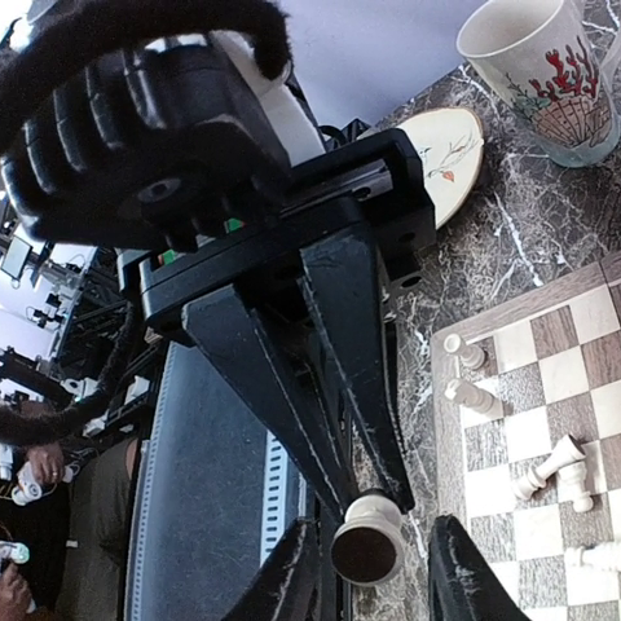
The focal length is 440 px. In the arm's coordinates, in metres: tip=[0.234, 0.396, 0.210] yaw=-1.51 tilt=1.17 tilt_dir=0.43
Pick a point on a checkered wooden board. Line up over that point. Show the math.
Checkered wooden board: at (581, 349)
Where the gripper would land: (373, 536)
Error right in the picture: about 0.021 m
Error up in the picture: about 0.112 m
Picture right, in the arm's axes = (cos(yaw), sin(yaw)) = (cos(-1.51), sin(-1.51)) = (0.061, -0.998)
Picture up, in the arm's axes = (-sin(yaw), cos(yaw)) = (0.998, 0.061)
Move = error right * picture right + error up * picture up = 0.021 * (0.061, -0.998) + 0.112 * (0.998, 0.061) = (0.113, -0.014) m
New position = tip + move = (0.234, 0.396) + (0.113, -0.014) = (0.347, 0.382) m
Length of the move = sqrt(0.113^2 + (-0.014)^2) = 0.114 m
Lined up to begin with (within 0.02 m)? 0.114 >= 0.02, so no
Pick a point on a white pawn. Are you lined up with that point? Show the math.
White pawn: at (471, 356)
Where the gripper would land: (373, 536)
Error right in the picture: about -0.052 m, ignoring height (the point only appears right of the landing spot because of the viewpoint)
Error up in the picture: about 0.130 m
Picture right, in the arm's axes = (cos(yaw), sin(yaw)) = (cos(-1.51), sin(-1.51)) = (0.061, -0.998)
Picture up, in the arm's axes = (-sin(yaw), cos(yaw)) = (0.998, 0.061)
Move = error right * picture right + error up * picture up = -0.052 * (0.061, -0.998) + 0.130 * (0.998, 0.061) = (0.127, 0.060) m
New position = tip + move = (0.234, 0.396) + (0.127, 0.060) = (0.361, 0.456) m
Length of the move = sqrt(0.127^2 + 0.060^2) = 0.140 m
Lined up (within 0.02 m)? 0.140 >= 0.02, so no
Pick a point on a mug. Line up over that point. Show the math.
Mug: at (527, 45)
Where the gripper would land: (373, 536)
Error right in the picture: about 0.076 m
Error up in the picture: about 0.265 m
Picture right, in the arm's axes = (cos(yaw), sin(yaw)) = (cos(-1.51), sin(-1.51)) = (0.061, -0.998)
Picture up, in the arm's axes = (-sin(yaw), cos(yaw)) = (0.998, 0.061)
Move = error right * picture right + error up * picture up = 0.076 * (0.061, -0.998) + 0.265 * (0.998, 0.061) = (0.269, -0.060) m
New position = tip + move = (0.234, 0.396) + (0.269, -0.060) = (0.503, 0.336) m
Length of the move = sqrt(0.269^2 + (-0.060)^2) = 0.276 m
Lined up to begin with (within 0.02 m)? 0.276 >= 0.02, so no
